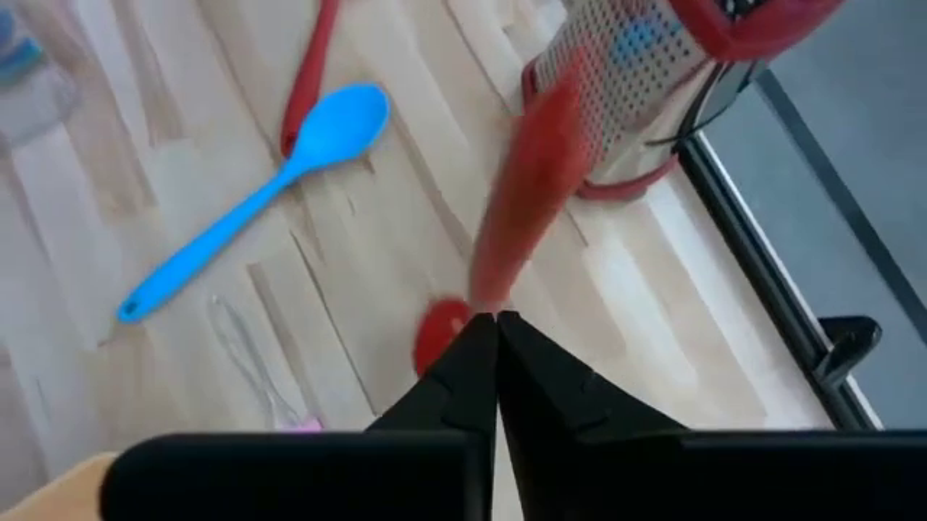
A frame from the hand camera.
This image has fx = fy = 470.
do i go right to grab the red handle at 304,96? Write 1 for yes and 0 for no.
0

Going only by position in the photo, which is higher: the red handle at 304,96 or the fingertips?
the red handle at 304,96

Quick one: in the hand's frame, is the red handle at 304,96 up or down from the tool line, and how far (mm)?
45 mm up

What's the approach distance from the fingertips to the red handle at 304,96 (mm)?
about 341 mm

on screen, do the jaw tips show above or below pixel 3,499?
above

